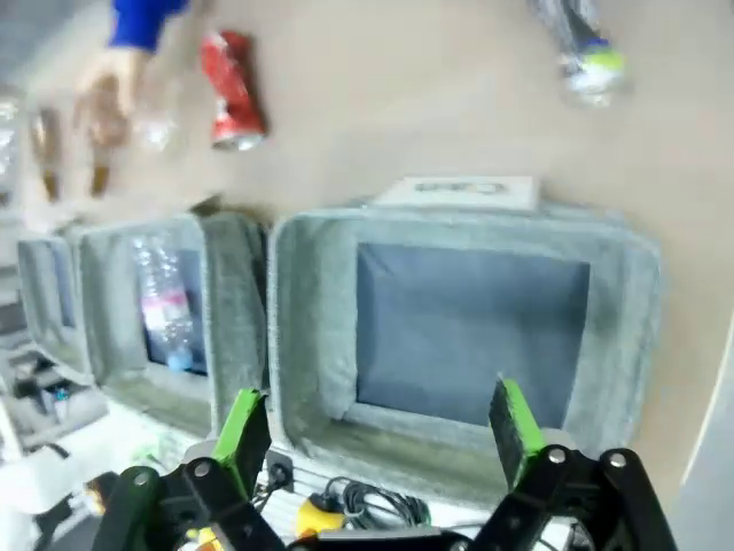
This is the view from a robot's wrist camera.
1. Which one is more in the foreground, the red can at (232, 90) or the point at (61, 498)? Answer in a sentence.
It looks like the red can at (232, 90) is nearer.
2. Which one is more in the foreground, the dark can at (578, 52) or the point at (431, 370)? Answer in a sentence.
It looks like the dark can at (578, 52) is nearer.
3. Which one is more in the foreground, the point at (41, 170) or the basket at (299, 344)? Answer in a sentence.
It looks like the basket at (299, 344) is nearer.
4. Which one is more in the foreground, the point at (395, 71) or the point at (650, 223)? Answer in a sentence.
It looks like the point at (650, 223) is nearer.
